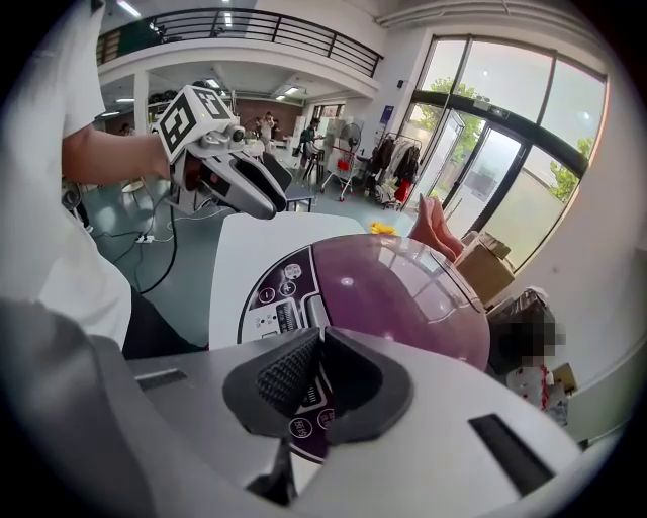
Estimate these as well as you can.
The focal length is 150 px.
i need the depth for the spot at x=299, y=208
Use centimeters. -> Around 218.6 centimeters.
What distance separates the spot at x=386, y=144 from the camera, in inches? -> Roughly 109.4 inches.
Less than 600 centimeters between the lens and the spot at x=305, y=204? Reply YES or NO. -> YES.
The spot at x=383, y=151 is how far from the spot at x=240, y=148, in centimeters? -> roughly 372.8 centimeters
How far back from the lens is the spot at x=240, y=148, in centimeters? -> Roughly 18.7 centimeters.
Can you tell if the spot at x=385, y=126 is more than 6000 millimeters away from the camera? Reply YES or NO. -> NO.
